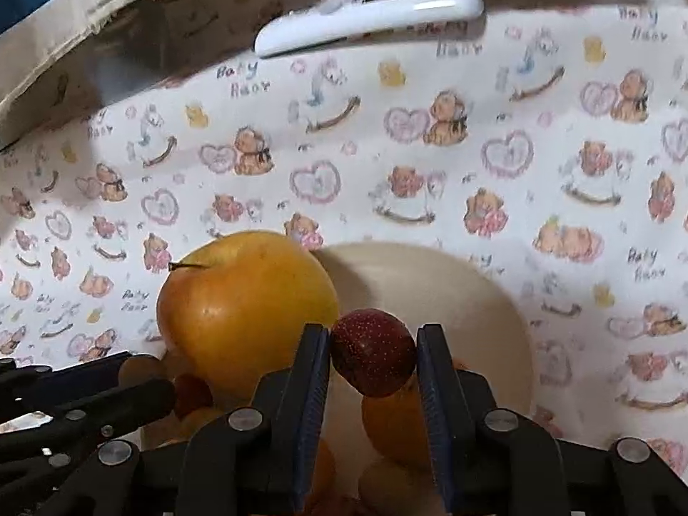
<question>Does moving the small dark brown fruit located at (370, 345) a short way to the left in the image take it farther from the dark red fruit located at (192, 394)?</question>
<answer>no</answer>
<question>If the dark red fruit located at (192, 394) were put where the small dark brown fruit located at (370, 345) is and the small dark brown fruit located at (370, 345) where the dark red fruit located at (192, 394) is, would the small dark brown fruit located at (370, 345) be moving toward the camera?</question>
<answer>no</answer>
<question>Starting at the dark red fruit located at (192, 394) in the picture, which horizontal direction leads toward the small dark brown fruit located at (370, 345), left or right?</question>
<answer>right</answer>
